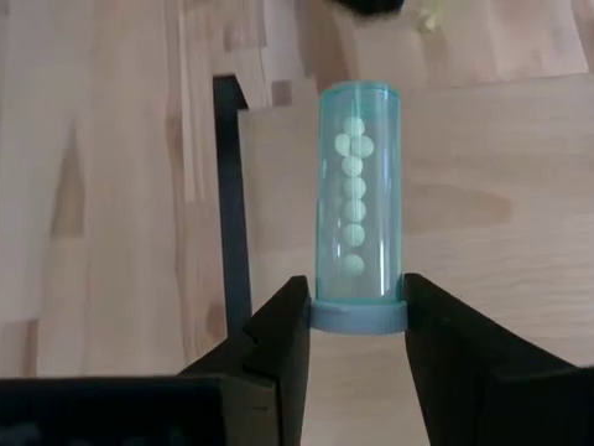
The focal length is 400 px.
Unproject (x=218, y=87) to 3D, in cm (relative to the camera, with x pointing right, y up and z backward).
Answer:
(-3.7, 6.5, -19.4)

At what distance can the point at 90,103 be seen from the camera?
403mm

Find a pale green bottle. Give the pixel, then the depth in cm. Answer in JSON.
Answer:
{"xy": [358, 203], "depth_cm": 10.3}

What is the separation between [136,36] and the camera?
0.42 m

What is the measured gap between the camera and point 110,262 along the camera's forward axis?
36.6cm

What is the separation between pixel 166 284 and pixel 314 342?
20.3cm

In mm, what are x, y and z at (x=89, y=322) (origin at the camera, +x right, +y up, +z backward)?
(-179, -86, -356)

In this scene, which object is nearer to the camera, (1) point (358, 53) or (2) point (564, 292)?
(2) point (564, 292)

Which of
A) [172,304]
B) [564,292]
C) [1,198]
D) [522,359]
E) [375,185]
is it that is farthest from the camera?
[1,198]

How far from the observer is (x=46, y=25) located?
42.7cm

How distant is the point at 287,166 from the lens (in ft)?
0.71

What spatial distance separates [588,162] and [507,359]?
0.648ft

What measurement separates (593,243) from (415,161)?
100mm

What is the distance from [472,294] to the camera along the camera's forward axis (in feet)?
0.64

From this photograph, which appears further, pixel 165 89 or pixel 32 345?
pixel 165 89

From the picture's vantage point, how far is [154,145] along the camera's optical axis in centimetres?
38.8

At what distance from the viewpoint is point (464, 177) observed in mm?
208

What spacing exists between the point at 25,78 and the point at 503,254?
464 mm

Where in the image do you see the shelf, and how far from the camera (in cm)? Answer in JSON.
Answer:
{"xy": [535, 212], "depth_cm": 20.0}
